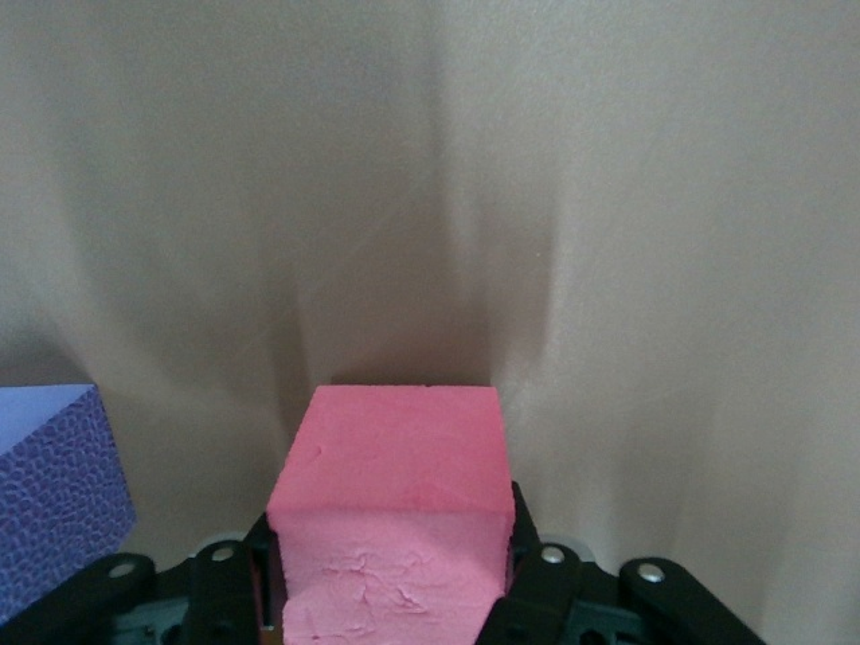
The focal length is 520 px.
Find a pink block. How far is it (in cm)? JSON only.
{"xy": [390, 511], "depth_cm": 11.8}
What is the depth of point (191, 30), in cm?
13.9
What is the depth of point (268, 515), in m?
0.122
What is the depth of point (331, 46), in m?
0.140
